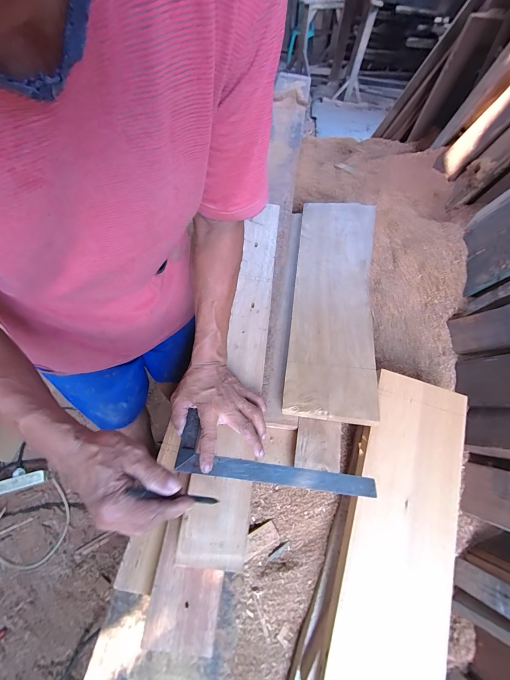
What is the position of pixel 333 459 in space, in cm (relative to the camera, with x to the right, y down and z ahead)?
(16.0, 24.4, 56.8)

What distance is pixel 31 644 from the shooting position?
0.774 metres

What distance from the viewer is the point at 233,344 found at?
20.93 inches

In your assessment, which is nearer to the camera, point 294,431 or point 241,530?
point 241,530

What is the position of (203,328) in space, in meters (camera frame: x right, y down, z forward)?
(-0.080, -0.017, 0.430)

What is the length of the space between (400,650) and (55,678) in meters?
0.887

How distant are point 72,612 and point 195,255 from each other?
1087mm

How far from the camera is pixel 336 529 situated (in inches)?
23.88

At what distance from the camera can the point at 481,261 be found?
0.864 m

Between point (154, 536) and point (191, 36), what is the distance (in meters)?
0.563

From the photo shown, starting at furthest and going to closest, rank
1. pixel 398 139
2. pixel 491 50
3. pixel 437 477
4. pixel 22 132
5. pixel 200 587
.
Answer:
pixel 398 139
pixel 491 50
pixel 437 477
pixel 200 587
pixel 22 132

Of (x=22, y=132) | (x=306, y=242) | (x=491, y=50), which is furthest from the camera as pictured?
(x=491, y=50)

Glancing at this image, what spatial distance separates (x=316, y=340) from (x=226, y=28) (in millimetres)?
569

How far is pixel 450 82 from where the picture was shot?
1278 mm

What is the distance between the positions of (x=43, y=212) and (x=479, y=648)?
990mm

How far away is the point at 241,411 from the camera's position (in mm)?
435

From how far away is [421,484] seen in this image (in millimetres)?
567

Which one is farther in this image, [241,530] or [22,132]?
[241,530]

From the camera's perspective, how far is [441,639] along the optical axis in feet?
1.696

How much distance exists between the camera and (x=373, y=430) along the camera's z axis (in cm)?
59.9

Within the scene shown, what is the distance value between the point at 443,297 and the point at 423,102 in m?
1.253

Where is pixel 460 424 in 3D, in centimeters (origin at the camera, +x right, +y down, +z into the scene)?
(45.2, 18.6, 61.3)

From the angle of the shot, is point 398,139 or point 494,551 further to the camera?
point 398,139
